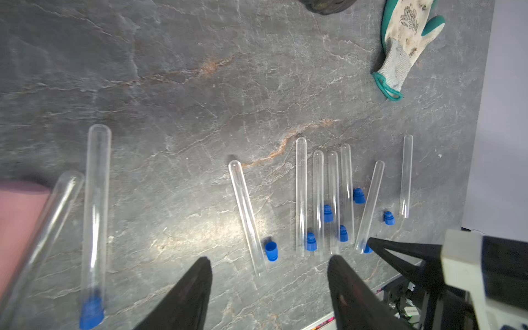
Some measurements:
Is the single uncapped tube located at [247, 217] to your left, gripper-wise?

yep

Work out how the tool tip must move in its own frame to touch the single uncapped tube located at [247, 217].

left 2.2 centimetres, down 5.9 centimetres, forward 10.0 centimetres

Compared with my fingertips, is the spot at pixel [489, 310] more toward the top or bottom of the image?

bottom

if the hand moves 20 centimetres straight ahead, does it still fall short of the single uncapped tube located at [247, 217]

nope

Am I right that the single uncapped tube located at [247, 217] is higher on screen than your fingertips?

yep

